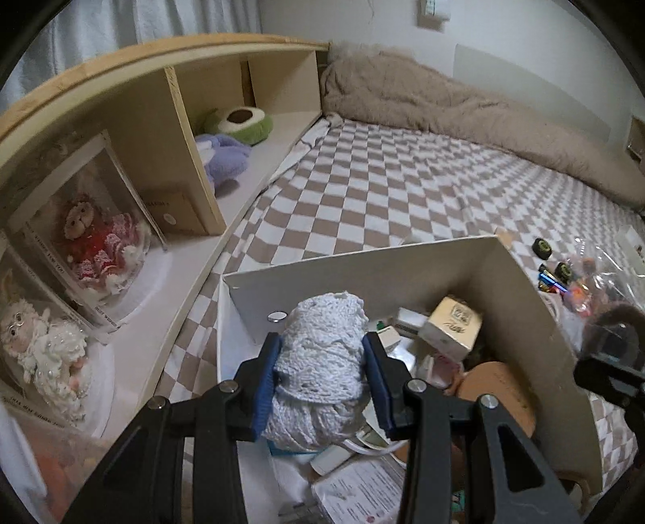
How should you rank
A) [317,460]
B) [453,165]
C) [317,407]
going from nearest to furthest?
[317,407] → [317,460] → [453,165]

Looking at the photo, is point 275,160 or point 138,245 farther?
point 275,160

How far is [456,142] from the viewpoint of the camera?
66.7 cm

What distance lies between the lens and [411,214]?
0.416 meters

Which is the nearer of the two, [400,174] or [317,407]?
[317,407]

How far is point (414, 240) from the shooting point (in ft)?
1.228

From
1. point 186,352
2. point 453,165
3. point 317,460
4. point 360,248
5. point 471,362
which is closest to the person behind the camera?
point 317,460

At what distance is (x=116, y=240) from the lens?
0.242 metres

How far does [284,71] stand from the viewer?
0.637 metres

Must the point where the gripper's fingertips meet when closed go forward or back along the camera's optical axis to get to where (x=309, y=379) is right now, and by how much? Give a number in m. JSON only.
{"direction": "back", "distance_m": 0.042}

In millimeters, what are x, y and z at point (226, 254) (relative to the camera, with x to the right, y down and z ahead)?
(-135, -32, 341)

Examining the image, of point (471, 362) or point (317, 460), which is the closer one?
point (317, 460)

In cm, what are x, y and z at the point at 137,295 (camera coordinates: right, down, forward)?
(-24.5, 2.5, 26.6)

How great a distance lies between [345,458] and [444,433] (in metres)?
0.149

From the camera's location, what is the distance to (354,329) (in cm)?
11.3

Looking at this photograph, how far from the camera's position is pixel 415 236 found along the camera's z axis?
1.248ft

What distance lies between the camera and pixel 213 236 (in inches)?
13.27

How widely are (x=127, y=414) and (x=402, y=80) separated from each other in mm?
1071

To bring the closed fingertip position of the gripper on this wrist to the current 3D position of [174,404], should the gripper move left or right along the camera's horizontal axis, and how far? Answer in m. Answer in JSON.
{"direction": "left", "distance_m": 0.051}

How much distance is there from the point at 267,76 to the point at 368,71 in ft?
1.178

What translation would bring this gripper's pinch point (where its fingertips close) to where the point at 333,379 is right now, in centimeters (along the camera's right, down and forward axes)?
(0.5, 0.5, -4.1)

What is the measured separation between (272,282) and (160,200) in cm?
23.8

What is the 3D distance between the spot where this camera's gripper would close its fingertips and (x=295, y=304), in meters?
0.089

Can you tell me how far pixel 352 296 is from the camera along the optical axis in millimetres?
127

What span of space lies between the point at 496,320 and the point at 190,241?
41.4cm

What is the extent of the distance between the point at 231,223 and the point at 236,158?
131 mm

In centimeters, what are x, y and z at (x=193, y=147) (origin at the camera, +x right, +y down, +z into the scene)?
(-14.9, -15.3, 23.6)
